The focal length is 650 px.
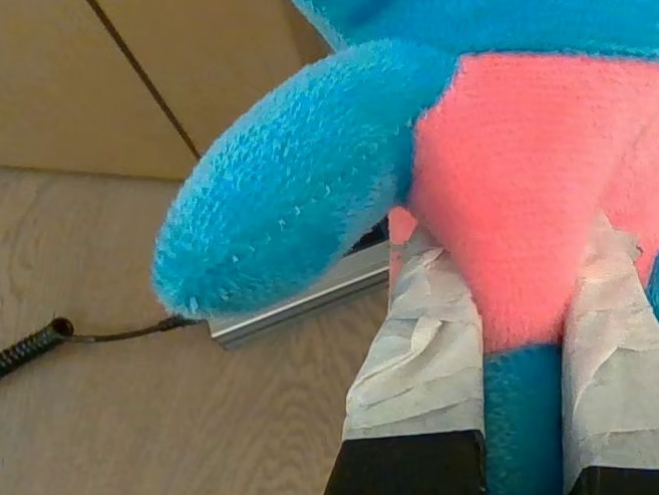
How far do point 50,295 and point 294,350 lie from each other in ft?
0.96

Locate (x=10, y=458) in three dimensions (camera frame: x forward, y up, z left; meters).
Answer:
(0.740, -0.218, 0.324)

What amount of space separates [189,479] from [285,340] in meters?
0.17

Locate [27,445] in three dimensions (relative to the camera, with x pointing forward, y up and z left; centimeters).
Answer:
(74.2, -20.6, 30.9)

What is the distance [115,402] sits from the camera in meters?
0.74

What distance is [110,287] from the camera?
0.80 meters

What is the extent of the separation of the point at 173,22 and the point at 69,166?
0.34 m

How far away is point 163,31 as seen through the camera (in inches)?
22.33

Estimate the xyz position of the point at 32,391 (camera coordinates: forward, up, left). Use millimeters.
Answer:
(764, -154, 313)

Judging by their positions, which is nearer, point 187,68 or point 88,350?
point 187,68

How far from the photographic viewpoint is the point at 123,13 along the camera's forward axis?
55.6 centimetres

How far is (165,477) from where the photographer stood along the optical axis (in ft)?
2.30

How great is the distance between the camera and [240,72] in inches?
23.62

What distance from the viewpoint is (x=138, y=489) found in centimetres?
70.1

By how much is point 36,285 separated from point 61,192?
0.395 feet

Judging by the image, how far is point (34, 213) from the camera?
0.85 meters

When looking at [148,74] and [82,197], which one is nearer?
[148,74]

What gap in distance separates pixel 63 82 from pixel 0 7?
0.318ft

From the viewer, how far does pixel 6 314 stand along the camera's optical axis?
0.81m
